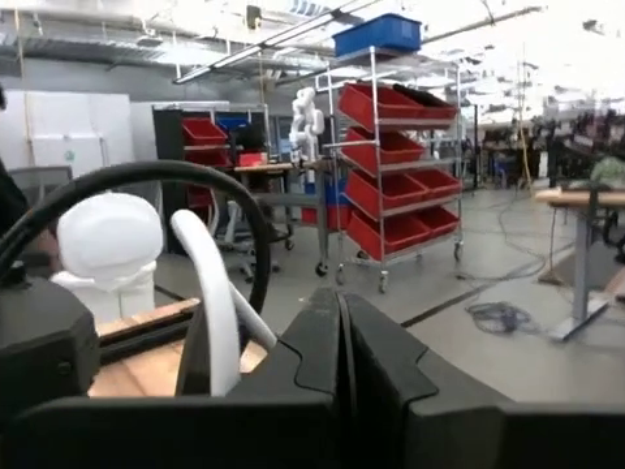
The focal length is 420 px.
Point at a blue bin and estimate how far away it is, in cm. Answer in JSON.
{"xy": [389, 31], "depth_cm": 281.7}
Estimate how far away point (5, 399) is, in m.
0.148
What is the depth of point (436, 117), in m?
3.316
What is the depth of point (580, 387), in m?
1.746
